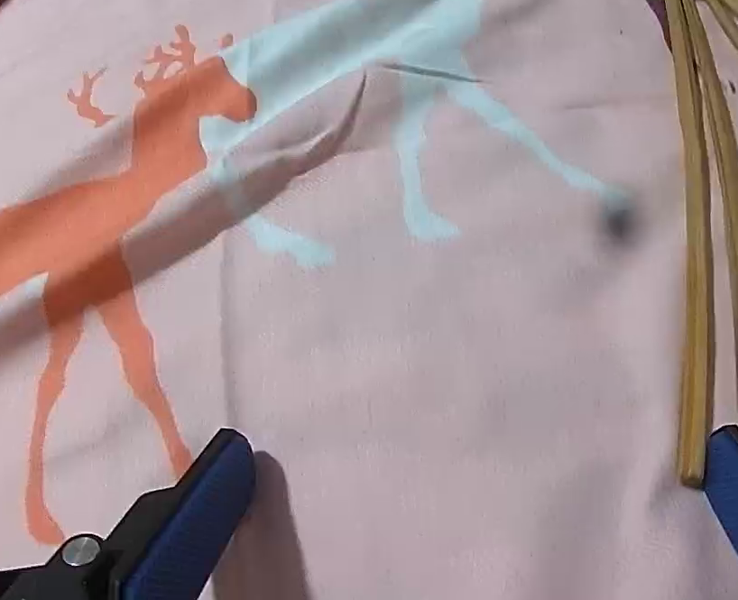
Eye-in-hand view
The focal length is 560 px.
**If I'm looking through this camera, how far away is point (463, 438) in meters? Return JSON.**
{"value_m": 0.114}

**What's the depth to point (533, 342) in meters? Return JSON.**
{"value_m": 0.124}

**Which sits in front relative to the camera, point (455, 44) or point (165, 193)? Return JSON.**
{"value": "point (165, 193)"}

